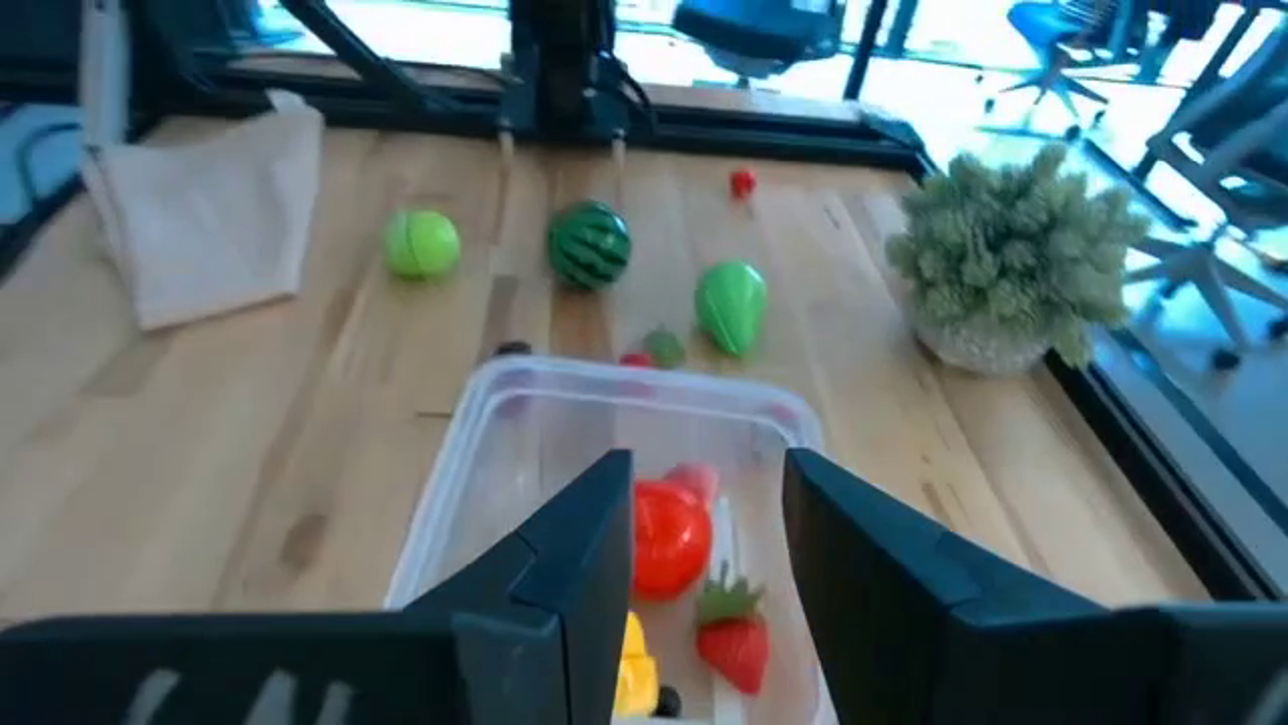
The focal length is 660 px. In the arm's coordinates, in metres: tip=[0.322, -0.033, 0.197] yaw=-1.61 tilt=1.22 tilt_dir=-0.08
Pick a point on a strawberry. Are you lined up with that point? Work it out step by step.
Strawberry: pixel (731, 625)
Spot straight below the gripper: below the picture
Error right in the picture ≈ 0.045 m
Error up in the picture ≈ 0.071 m
Picture right, in the arm's axes = (cos(yaw), sin(yaw)) = (cos(-1.61), sin(-1.61)) = (-0.039, -0.999)
Picture up, in the arm's axes = (-sin(yaw), cos(yaw)) = (0.999, -0.039)
Move = error right · picture right + error up · picture up = 0.045 · (-0.039, -0.999) + 0.071 · (0.999, -0.039) = (0.069, -0.048) m
Target = tip + move = (0.322, -0.033) + (0.069, -0.048) = (0.391, -0.081) m
Length of the move = √(0.069² + (-0.048)²) = 0.084 m
Lined up (within 0.02 m)? 0.084 ≥ 0.02, so no
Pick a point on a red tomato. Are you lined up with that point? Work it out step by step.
Red tomato: pixel (673, 522)
Spot straight below the gripper: below the picture
Error right in the picture ≈ 0.018 m
Error up in the picture ≈ 0.106 m
Picture right, in the arm's axes = (cos(yaw), sin(yaw)) = (cos(-1.61), sin(-1.61)) = (-0.039, -0.999)
Picture up, in the arm's axes = (-sin(yaw), cos(yaw)) = (0.999, -0.039)
Move = error right · picture right + error up · picture up = 0.018 · (-0.039, -0.999) + 0.106 · (0.999, -0.039) = (0.105, -0.022) m
Target = tip + move = (0.322, -0.033) + (0.105, -0.022) = (0.427, -0.055) m
Length of the move = √(0.105² + (-0.022)²) = 0.107 m
Lined up (within 0.02 m)? 0.107 ≥ 0.02, so no
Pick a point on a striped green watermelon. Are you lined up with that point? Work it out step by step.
Striped green watermelon: pixel (588, 228)
Spot straight below the gripper: below the picture
Error right in the picture ≈ -0.038 m
Error up in the picture ≈ 0.328 m
Picture right, in the arm's axes = (cos(yaw), sin(yaw)) = (cos(-1.61), sin(-1.61)) = (-0.039, -0.999)
Picture up, in the arm's axes = (-sin(yaw), cos(yaw)) = (0.999, -0.039)
Move = error right · picture right + error up · picture up = -0.038 · (-0.039, -0.999) + 0.328 · (0.999, -0.039) = (0.329, 0.025) m
Target = tip + move = (0.322, -0.033) + (0.329, 0.025) = (0.651, -0.008) m
Length of the move = √(0.329² + 0.025²) = 0.330 m
Lined up (within 0.02 m)? 0.330 ≥ 0.02, so no
